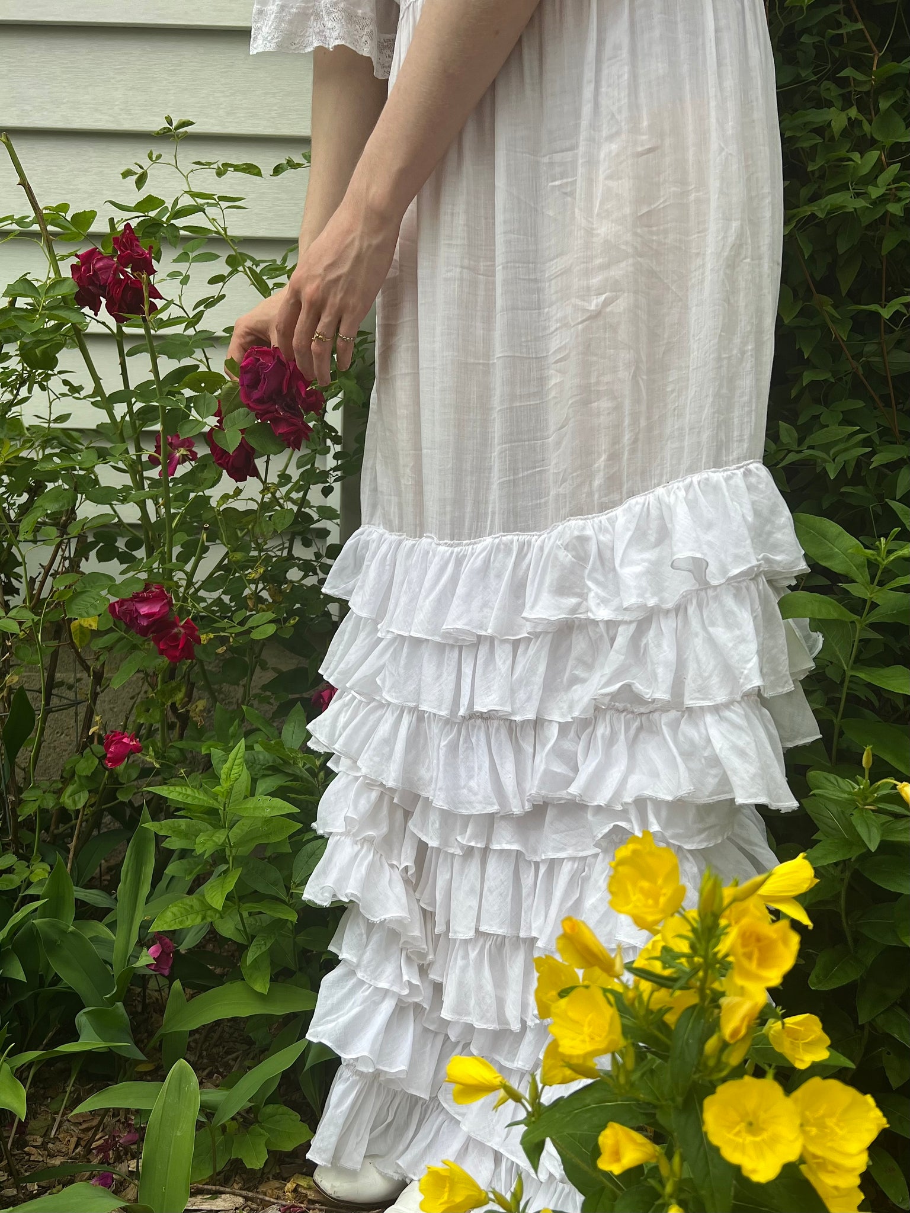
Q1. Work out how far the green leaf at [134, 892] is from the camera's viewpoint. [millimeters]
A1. 1337 millimeters

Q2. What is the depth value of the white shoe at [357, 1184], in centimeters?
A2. 129 centimeters

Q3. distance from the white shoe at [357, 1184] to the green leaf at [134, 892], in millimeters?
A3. 327 millimeters

